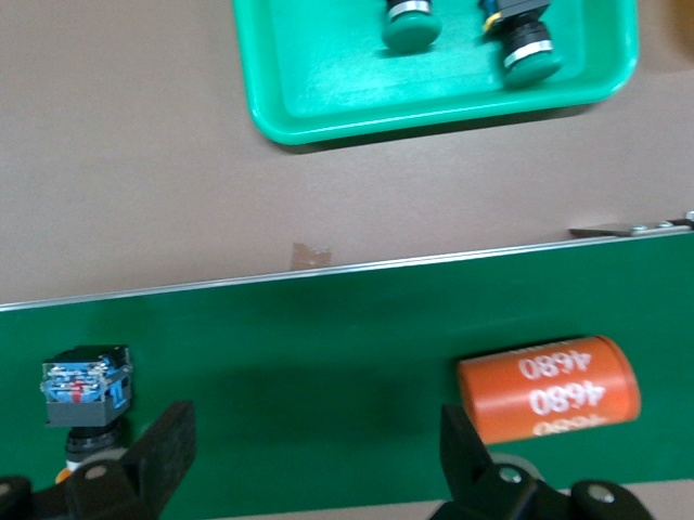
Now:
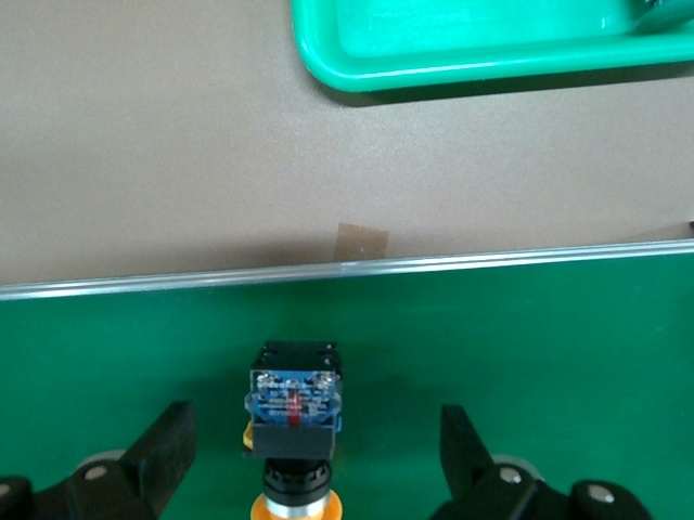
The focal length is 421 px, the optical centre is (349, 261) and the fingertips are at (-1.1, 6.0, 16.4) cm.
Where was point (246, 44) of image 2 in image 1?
[217, 112]
